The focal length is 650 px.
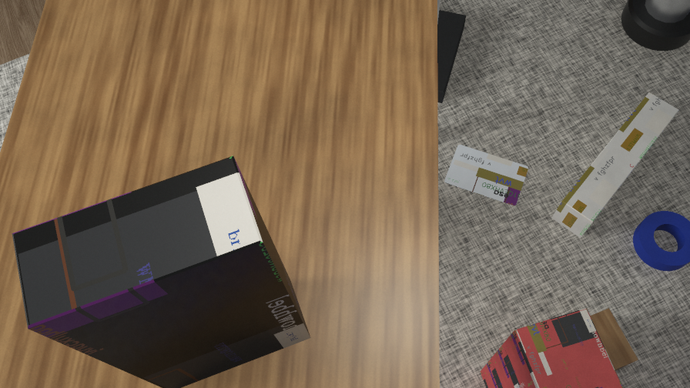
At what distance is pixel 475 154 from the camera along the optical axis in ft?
2.53

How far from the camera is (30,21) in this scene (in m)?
1.93

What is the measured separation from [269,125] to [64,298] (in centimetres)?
24.3

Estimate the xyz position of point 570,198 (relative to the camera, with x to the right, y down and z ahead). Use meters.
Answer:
(0.239, 0.004, 0.692)

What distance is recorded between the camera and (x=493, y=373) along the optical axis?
610 millimetres

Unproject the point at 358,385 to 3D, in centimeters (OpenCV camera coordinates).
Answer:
(0.8, 11.2, 38.0)

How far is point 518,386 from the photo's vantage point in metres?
0.53

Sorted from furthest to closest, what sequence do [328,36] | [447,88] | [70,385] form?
[447,88], [328,36], [70,385]

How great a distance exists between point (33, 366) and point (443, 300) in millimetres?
427

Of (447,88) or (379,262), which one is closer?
(379,262)

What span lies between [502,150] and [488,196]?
64mm

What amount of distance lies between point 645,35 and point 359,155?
0.54 meters

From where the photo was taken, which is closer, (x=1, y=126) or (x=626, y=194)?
(x=626, y=194)

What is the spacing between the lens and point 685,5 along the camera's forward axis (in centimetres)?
76.4

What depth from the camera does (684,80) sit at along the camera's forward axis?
0.80 metres

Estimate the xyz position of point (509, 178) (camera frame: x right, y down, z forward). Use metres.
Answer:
(0.191, -0.017, 0.757)

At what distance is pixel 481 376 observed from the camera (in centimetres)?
66.9

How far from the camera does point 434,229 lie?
417 mm

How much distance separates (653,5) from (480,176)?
0.983 feet

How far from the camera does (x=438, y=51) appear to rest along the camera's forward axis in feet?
2.64

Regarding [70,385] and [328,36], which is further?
[328,36]

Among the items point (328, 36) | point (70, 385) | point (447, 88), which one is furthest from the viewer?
point (447, 88)

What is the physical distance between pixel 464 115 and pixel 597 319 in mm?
290
